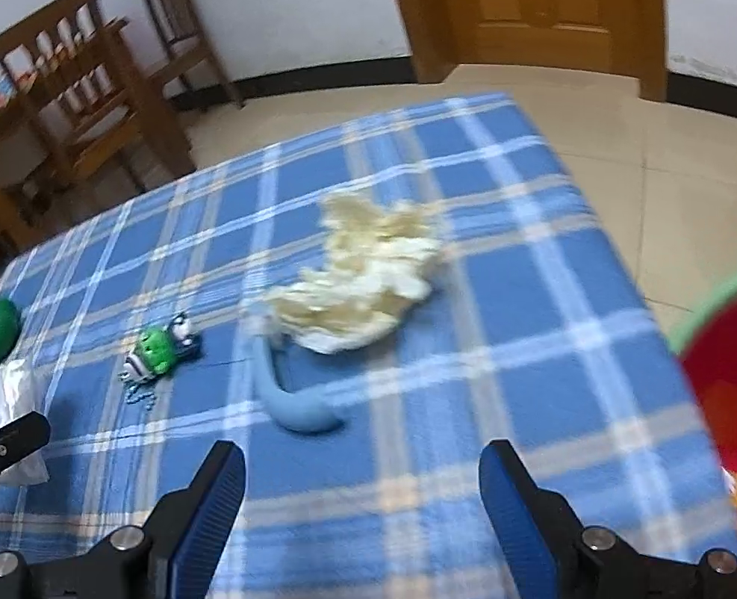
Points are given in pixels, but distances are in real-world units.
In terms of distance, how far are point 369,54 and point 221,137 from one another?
0.78 m

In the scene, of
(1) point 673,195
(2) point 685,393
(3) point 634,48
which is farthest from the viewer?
(3) point 634,48

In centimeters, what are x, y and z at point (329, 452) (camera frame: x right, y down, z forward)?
(-1.5, 5.8, 16.9)

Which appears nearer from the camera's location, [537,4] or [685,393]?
[685,393]

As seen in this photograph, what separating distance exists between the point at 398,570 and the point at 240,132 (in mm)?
2085

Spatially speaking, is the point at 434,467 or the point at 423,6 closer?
the point at 434,467

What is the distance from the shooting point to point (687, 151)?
1083 mm

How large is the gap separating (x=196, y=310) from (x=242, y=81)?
229.2 cm

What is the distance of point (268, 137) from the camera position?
180.6 cm

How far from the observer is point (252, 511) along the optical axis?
0.16 metres

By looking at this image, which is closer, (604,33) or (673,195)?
(673,195)

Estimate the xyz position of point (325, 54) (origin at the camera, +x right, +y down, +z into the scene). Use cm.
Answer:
(-18.5, -111.1, 185.4)

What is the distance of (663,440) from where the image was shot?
13.2cm

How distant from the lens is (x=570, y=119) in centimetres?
131.8

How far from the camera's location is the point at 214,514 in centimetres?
9.0

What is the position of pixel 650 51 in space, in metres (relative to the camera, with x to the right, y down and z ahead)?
(0.955, -0.862, 1.178)

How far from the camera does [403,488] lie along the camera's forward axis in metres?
0.15

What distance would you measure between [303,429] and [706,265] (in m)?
1.02

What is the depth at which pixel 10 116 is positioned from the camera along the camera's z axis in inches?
40.31

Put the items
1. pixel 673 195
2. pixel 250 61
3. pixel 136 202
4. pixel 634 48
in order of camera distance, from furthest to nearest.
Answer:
1. pixel 250 61
2. pixel 634 48
3. pixel 673 195
4. pixel 136 202

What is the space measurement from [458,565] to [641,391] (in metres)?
0.09

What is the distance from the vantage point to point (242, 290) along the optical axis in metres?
0.25

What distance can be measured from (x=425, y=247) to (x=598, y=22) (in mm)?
1794
